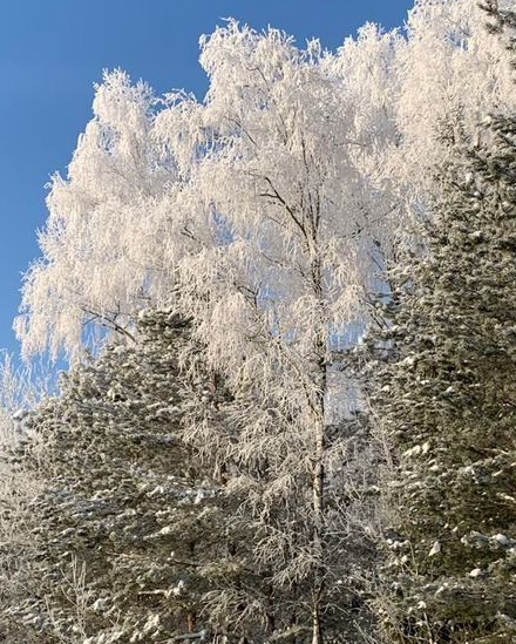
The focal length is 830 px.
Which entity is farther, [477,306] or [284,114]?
[284,114]

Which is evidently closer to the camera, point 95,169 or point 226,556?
point 226,556

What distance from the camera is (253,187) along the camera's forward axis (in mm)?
10632

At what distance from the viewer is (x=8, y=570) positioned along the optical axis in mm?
12957

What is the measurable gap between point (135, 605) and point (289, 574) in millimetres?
2826

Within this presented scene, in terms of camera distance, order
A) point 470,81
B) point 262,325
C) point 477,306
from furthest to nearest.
point 470,81 → point 262,325 → point 477,306

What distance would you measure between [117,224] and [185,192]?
6.80 ft

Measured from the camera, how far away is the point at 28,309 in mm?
13910

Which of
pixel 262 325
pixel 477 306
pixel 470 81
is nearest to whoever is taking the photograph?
pixel 477 306

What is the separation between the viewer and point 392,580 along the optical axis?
8.11m

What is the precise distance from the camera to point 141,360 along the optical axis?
38.7 ft

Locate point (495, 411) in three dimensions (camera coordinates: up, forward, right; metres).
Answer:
(-0.85, 7.96, 2.28)

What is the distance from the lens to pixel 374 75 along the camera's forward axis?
50.7 feet

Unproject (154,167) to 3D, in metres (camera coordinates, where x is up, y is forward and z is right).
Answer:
(2.77, 14.76, -1.86)

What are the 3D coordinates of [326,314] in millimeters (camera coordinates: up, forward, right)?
(85, 9897, 819)

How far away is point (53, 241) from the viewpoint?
14.5 metres

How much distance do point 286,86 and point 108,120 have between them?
18.4 ft

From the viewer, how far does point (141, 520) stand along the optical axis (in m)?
10.4

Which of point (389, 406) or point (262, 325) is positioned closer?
point (389, 406)

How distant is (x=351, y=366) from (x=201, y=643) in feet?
12.6

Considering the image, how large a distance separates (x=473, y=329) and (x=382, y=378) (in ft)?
6.49

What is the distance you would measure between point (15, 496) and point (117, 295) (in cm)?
426

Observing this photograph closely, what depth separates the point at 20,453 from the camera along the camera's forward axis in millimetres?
13488
